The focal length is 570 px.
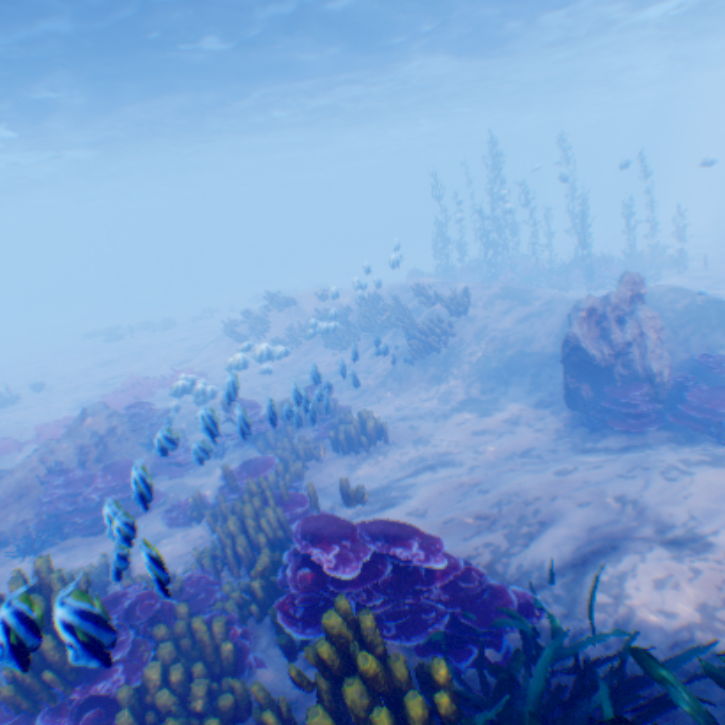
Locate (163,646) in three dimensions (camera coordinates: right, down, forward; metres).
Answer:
(-2.11, 3.01, 6.15)

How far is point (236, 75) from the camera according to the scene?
26.8 meters

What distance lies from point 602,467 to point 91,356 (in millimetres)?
31168

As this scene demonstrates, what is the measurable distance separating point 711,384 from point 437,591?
9232 mm

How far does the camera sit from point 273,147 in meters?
51.4

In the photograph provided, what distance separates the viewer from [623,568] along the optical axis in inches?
215

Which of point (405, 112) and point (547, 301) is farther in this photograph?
point (405, 112)

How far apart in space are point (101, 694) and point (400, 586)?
3350 mm

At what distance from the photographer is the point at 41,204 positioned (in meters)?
62.3

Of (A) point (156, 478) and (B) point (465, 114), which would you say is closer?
(A) point (156, 478)

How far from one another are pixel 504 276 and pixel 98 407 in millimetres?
21560

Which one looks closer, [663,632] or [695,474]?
[663,632]

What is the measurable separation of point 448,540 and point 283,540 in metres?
2.57

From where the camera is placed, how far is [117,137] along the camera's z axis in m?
35.7

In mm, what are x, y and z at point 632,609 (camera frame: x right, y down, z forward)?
(2360, 2146, 4955)

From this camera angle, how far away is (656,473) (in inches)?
272

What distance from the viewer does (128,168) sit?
48789 mm

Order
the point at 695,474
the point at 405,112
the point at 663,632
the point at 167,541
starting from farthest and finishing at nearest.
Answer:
the point at 405,112
the point at 167,541
the point at 695,474
the point at 663,632

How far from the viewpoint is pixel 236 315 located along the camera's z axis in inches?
1595

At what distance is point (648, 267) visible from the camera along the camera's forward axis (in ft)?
90.8

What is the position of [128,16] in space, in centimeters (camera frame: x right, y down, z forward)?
(-761, -1127, 1827)

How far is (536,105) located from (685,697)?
59.7 metres

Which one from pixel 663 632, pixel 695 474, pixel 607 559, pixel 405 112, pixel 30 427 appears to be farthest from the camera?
pixel 405 112
